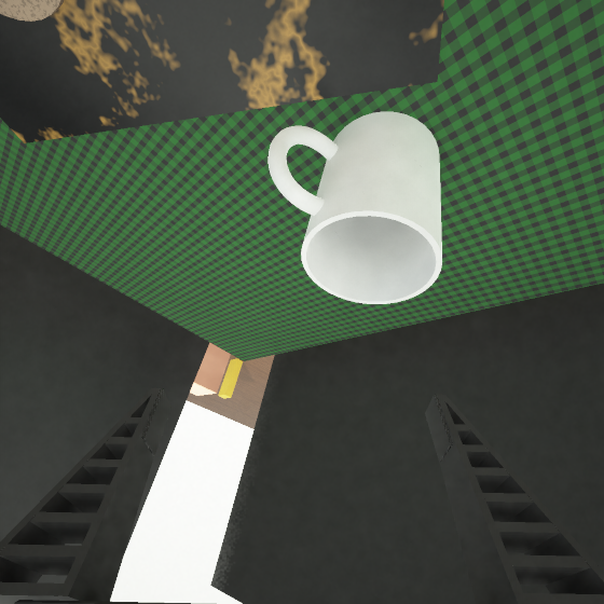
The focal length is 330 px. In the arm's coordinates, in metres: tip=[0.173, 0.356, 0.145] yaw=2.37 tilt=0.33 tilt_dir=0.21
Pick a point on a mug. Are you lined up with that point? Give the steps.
Mug: pixel (374, 183)
Going straight down, the gripper lands at: (354, 145)
Offset right in the image ≈ 0.015 m
Offset up in the image ≈ 0.022 m (as if seen from straight overhead; perspective puts the point's pixel below the landing spot)
Image right, in the arm's axes = (cos(yaw), sin(yaw)) = (cos(2.37), sin(2.37)) = (-0.717, 0.697)
Image up, in the arm's axes = (-sin(yaw), cos(yaw)) = (-0.697, -0.717)
Move = offset right × image right + offset up × image up = 0.015 × (-0.717, 0.697) + 0.022 × (-0.697, -0.717) = (-0.026, -0.005) m
Goal = tip + move = (0.173, 0.356) + (-0.026, -0.005) = (0.147, 0.351) m
Length of the move = √((-0.026)² + (-0.005)²) = 0.026 m
Lined up (within 0.02 m)? 0.026 ≥ 0.02, so no
